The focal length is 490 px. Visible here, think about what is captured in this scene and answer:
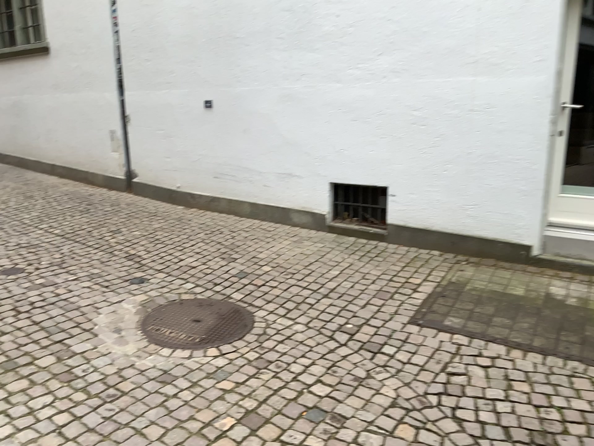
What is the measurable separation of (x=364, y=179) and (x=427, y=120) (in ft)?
2.53

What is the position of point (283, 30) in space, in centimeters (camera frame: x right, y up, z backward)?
(-9, 186, -475)

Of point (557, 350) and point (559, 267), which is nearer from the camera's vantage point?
point (557, 350)

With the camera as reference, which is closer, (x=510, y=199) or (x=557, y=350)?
(x=557, y=350)

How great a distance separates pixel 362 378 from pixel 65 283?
236 cm

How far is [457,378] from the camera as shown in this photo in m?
2.61

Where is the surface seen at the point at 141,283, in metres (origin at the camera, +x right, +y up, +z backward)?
(-1.16, -0.46, -3.82)

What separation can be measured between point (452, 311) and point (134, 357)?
80.2 inches

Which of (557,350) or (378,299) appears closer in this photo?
(557,350)

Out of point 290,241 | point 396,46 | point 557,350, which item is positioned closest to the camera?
point 557,350

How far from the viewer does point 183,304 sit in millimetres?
3510

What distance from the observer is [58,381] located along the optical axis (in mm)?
2484

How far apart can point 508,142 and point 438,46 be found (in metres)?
0.95

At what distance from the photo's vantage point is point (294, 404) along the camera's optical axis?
93.7 inches

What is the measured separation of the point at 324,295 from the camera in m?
3.64

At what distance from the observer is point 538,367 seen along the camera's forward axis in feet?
8.76

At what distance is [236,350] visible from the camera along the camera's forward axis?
9.48 ft

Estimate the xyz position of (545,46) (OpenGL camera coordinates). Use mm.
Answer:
(1844, 1286, -3596)

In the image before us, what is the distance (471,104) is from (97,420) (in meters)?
3.42

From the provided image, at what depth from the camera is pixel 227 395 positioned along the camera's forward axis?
8.01 ft

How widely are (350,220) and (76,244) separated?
2.61m

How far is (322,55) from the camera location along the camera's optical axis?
15.0 feet

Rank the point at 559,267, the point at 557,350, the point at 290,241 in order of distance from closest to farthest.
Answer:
the point at 557,350 < the point at 559,267 < the point at 290,241
